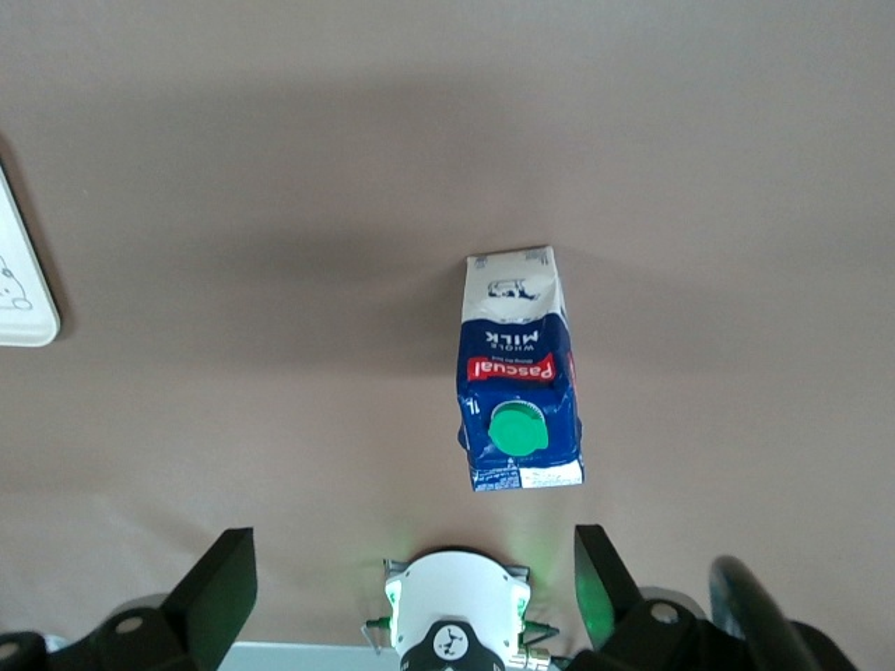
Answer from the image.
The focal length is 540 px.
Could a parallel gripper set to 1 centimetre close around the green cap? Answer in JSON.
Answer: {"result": false}
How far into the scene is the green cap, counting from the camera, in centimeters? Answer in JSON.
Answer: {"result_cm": 31.4}
